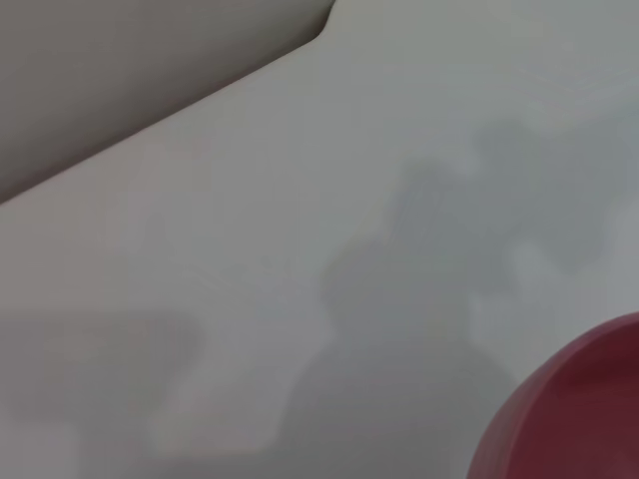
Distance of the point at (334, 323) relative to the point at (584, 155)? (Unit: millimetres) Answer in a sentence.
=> distance from the point at (584, 155) to the point at (334, 323) is roughly 239 mm
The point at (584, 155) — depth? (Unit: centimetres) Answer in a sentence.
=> The point at (584, 155) sits 44.5 cm from the camera.
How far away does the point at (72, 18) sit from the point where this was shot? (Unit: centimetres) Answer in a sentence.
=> Measured from the camera, the point at (72, 18) is 32.0 cm away.
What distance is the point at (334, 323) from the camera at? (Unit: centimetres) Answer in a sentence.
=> The distance between the lens and the point at (334, 323) is 34.1 cm.
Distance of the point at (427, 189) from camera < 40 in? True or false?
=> True
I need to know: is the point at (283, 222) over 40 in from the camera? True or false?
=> False
